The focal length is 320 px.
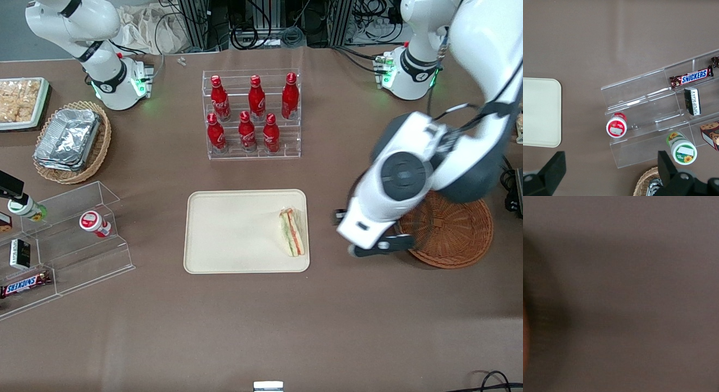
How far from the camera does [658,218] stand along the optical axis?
377 millimetres

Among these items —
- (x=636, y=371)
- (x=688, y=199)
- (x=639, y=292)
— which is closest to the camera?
(x=688, y=199)

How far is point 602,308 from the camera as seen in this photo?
41.3 cm

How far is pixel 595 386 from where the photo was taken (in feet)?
1.45

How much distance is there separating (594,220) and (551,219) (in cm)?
5.3

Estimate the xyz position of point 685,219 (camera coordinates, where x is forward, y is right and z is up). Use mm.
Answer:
(372, 75, 87)

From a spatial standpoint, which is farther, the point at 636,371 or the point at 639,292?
the point at 636,371

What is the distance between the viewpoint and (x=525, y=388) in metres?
0.46

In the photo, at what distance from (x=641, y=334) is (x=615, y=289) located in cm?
6.7

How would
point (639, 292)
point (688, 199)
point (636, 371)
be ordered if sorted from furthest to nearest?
point (636, 371)
point (639, 292)
point (688, 199)

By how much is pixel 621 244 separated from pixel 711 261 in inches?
4.36

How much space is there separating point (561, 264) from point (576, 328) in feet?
0.28

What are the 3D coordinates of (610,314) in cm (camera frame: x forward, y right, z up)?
(41.3, -1.3, -2.7)

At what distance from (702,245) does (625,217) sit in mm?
98

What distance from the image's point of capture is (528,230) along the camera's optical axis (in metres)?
0.41

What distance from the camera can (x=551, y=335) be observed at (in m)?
0.43

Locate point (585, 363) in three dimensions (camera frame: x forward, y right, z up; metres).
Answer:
(0.435, -0.047, -0.095)

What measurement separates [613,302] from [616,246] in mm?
70

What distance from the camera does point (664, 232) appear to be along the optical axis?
379 mm

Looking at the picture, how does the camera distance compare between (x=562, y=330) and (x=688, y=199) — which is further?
(x=562, y=330)

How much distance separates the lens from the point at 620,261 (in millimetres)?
396

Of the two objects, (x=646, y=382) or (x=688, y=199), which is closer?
(x=688, y=199)

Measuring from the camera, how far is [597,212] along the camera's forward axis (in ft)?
1.27
